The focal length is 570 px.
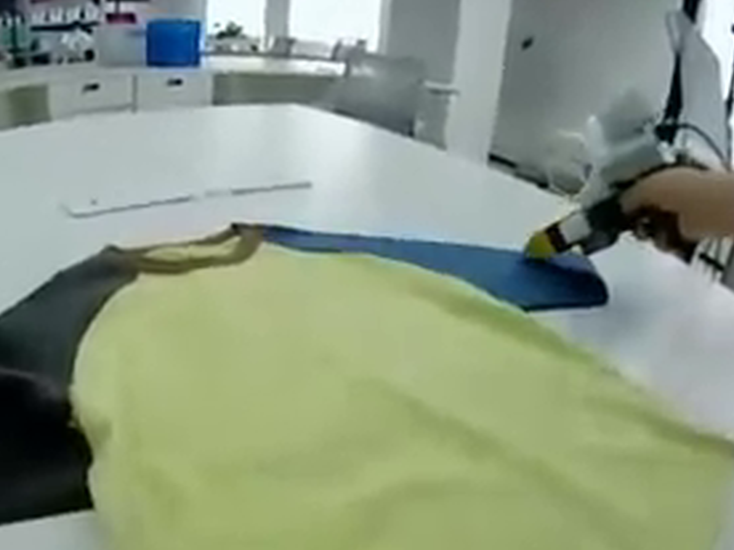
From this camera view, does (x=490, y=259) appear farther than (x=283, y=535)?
Yes

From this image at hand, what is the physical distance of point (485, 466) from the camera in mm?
271

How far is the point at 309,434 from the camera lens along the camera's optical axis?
0.877ft

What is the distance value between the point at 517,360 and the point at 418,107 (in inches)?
110.27

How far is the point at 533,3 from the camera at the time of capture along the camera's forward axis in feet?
14.732

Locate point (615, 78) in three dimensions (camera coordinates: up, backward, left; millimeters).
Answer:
(1705, -4198, -2159)

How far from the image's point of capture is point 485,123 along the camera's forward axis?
4.530 m

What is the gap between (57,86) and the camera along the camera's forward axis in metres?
2.034

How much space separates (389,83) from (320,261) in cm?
273.0

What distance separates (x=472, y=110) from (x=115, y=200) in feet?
13.676

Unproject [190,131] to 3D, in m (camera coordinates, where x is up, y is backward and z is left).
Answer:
(0.258, -0.921, 0.290)

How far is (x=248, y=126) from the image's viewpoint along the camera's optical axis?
3.313 feet

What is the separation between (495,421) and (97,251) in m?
0.343

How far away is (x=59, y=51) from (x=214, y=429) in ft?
19.256

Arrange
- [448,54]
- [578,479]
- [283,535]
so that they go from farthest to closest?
[448,54], [578,479], [283,535]

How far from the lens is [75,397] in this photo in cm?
24.1

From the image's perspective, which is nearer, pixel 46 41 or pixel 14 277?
pixel 14 277

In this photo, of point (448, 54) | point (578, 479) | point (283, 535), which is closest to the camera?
point (283, 535)

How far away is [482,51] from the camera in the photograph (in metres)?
4.223

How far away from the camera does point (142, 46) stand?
8.305 ft

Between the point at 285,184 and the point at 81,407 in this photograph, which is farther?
the point at 285,184

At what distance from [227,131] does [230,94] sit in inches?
78.82

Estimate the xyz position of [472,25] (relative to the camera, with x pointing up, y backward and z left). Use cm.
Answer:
(195.0, -404.1, -91.5)
